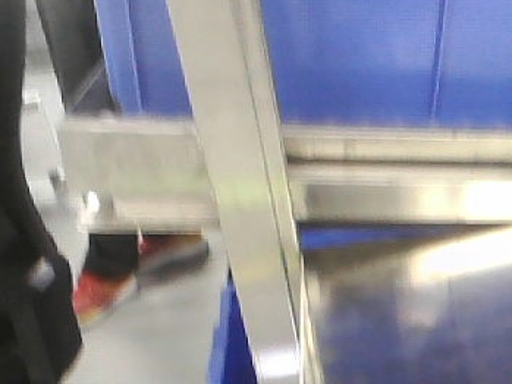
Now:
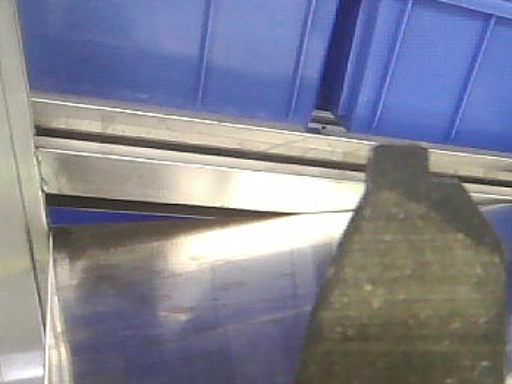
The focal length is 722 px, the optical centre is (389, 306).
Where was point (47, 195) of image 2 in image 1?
[298, 221]
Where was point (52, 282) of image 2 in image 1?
[304, 303]
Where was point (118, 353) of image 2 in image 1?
[364, 375]
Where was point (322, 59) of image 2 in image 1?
out of view
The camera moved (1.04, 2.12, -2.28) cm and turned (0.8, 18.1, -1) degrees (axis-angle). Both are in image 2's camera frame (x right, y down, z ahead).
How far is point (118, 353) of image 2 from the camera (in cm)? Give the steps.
In image 1: (364, 375)
Lens distortion: small
With the camera's turn undone = (364, 375) rotated by (-0.8, -18.1, 1) degrees = (123, 387)
Shift in y = 387 - 353 = 34 px
Pixels from centre = 387 - 306 = 81 px
Depth = (focal length * move down - pixels from centre * move ahead) / shift = (722 * 2.12 - 81 * (-2.28)) / 34 = (1530.64 - (-184.68)) / 34 = 1715.32 / 34 = 50.5 cm
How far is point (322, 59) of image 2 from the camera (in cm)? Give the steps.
In image 1: out of view, so can't triangulate
Estimated depth: about 77.4 cm
